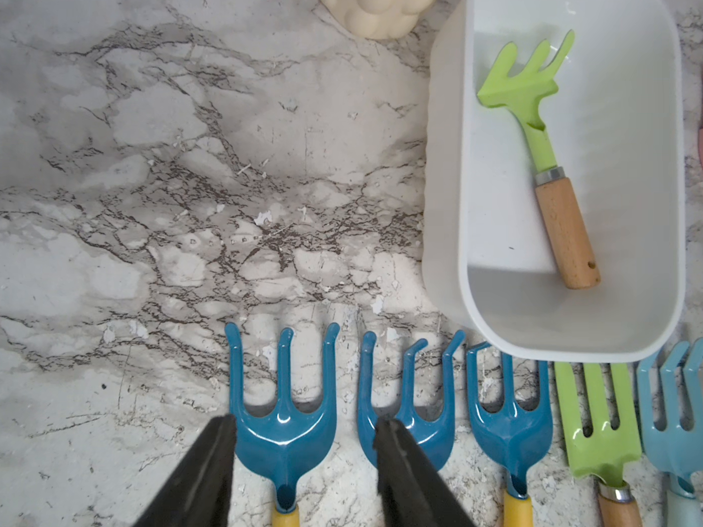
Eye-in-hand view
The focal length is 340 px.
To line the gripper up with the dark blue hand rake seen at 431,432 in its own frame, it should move 9cm right and 13cm down.
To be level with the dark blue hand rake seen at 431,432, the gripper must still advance 9cm.
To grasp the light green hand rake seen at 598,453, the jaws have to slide right.
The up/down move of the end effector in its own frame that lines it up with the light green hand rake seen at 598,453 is 17cm down.
